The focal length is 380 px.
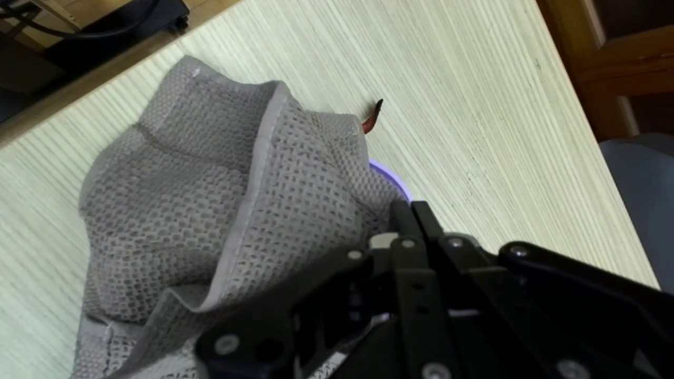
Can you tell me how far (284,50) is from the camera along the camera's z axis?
0.268m

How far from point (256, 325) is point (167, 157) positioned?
6.29 inches

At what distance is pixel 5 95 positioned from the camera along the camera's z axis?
28.70 inches

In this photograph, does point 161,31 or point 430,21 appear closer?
point 430,21

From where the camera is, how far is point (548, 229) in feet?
1.251

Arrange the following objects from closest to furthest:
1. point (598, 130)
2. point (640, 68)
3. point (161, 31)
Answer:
1. point (161, 31)
2. point (640, 68)
3. point (598, 130)

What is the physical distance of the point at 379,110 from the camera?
296 mm

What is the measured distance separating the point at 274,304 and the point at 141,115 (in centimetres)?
19.3

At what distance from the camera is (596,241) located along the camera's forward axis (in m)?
0.409

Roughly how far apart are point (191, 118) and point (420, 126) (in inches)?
6.95

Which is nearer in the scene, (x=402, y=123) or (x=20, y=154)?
(x=20, y=154)

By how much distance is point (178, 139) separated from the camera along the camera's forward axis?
230 millimetres

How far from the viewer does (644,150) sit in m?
0.761

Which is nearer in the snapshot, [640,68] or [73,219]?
[73,219]

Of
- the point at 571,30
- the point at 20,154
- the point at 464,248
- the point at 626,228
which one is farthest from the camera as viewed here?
the point at 571,30

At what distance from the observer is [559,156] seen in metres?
0.378

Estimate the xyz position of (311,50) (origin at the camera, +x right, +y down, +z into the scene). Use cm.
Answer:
(-2.1, -9.6, 27.6)

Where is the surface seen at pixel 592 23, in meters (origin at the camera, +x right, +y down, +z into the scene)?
(0.698, -0.447, 1.065)

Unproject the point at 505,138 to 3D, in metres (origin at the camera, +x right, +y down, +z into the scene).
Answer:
(0.150, -0.042, 0.350)

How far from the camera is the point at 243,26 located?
0.843ft

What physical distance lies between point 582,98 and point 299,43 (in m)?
1.262

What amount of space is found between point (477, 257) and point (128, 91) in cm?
22.3

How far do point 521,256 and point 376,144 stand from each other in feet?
0.636
